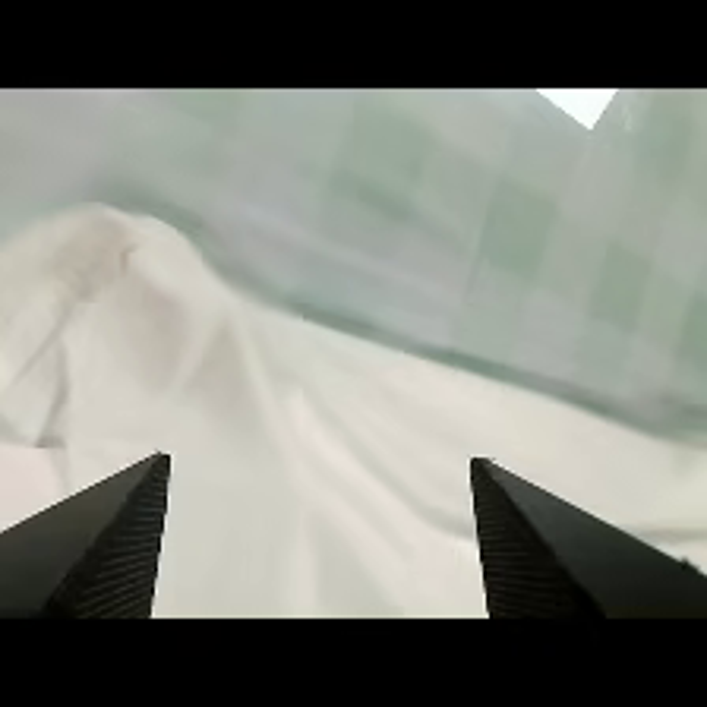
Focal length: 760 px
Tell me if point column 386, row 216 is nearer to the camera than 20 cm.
No
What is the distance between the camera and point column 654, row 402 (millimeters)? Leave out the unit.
405
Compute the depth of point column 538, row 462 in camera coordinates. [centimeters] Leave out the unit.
36.0
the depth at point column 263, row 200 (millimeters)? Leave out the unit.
264
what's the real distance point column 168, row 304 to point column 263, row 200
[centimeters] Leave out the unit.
5.0
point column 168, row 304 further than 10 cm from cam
Yes
